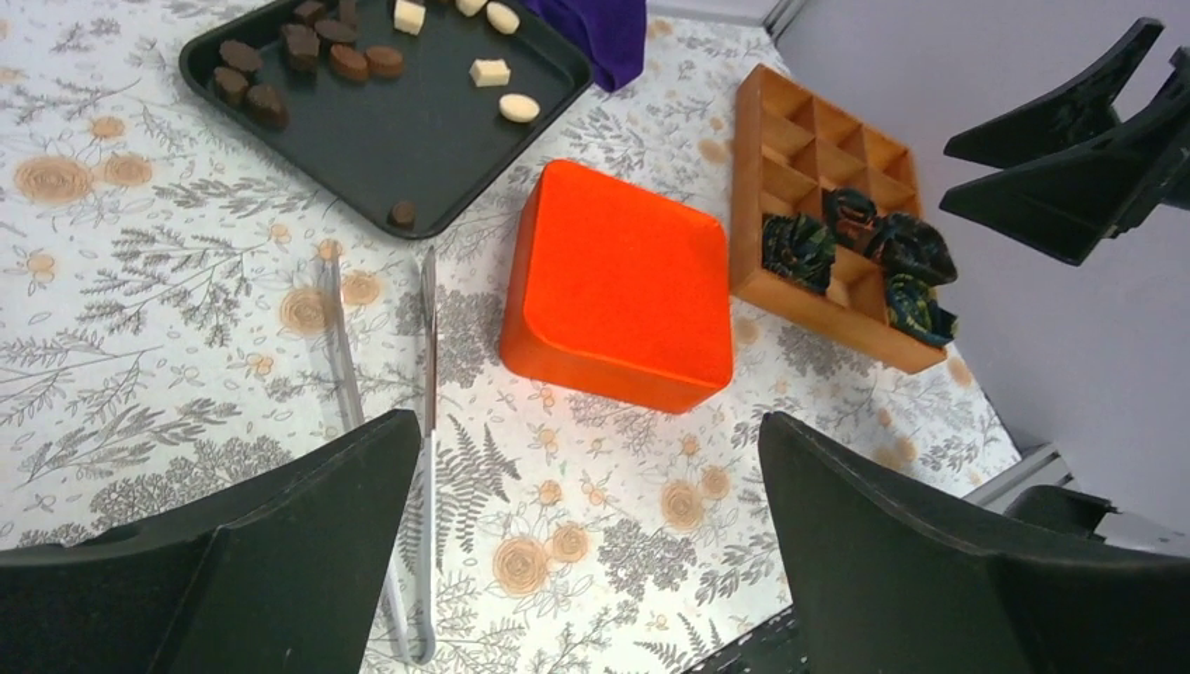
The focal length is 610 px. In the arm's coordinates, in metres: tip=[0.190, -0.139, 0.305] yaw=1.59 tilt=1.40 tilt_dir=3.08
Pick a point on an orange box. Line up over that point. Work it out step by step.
Orange box: at (618, 312)
Going straight down, the gripper lands at: (409, 578)
Offset right in the image ≈ 0.124 m
Offset up in the image ≈ 0.198 m
Image right, in the arm's axes = (cos(yaw), sin(yaw)) = (cos(1.59), sin(1.59)) = (-0.019, 1.000)
Image up, in the arm's axes = (-sin(yaw), cos(yaw)) = (-1.000, -0.019)
Move = offset right × image right + offset up × image up = 0.124 × (-0.019, 1.000) + 0.198 × (-1.000, -0.019) = (-0.200, 0.120) m
Goal = tip + move = (0.190, -0.139) + (-0.200, 0.120) = (-0.010, -0.019) m
Distance to move = √((-0.200)² + 0.120²) = 0.233 m
Lined up before moving (within 0.02 m)? 0.233 ≥ 0.02, so no
